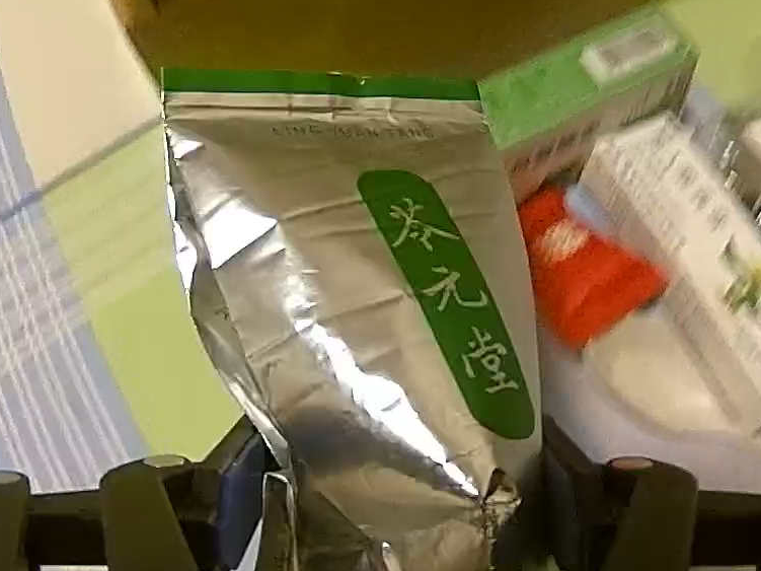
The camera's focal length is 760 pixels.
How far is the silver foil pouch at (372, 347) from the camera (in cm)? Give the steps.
Physical size ≈ 5.9 cm
Endpoints: (213, 359), (534, 336)
Apparent size = √((534 − 213)² + (359 − 336)²) = 322 px
Distance = focal length × physical size ÷ apparent size = 760 × 5.9 ÷ 322 = 13.9 cm
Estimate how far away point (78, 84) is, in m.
0.371
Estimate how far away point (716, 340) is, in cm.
25.5
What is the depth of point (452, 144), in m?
0.166
